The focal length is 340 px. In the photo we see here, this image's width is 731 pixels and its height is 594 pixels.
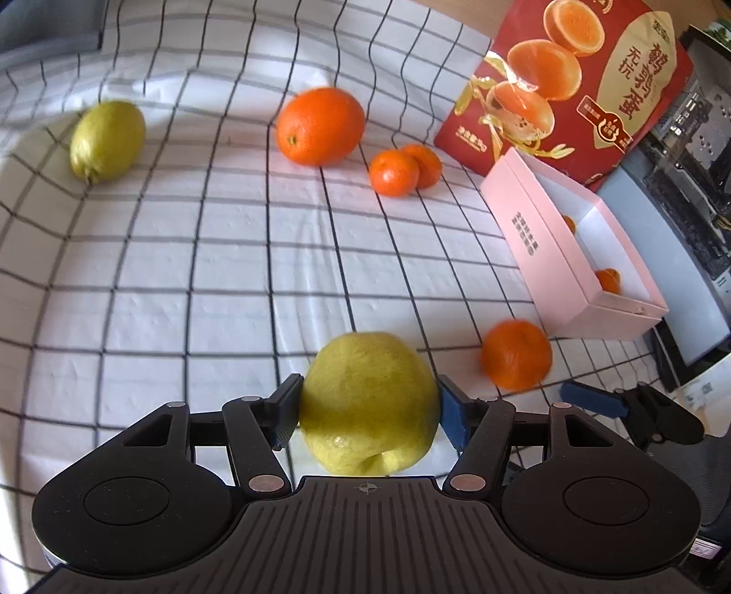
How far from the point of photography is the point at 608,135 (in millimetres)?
315

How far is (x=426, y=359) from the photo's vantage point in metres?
0.208

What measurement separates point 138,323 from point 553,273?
0.307 metres

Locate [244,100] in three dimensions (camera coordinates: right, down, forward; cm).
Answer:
(-11.0, -18.2, 25.7)

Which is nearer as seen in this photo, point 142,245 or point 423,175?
point 142,245

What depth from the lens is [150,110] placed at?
222 mm

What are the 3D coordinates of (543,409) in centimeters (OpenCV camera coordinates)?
(13.2, 8.0, 22.1)

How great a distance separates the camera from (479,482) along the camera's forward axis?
61 millimetres

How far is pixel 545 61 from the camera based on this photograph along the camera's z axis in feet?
0.878

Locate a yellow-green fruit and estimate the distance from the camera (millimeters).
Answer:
[368, 402], 109 millimeters

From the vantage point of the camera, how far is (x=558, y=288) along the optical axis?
259 mm

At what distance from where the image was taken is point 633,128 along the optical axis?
0.300 m

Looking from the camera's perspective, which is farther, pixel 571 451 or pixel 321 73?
pixel 321 73

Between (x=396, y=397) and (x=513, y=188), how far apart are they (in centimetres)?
29.3

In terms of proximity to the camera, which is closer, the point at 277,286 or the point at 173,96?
the point at 277,286

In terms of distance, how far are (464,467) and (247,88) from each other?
12.75 inches

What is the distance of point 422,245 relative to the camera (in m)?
0.270

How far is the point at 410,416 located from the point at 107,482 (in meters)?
0.091
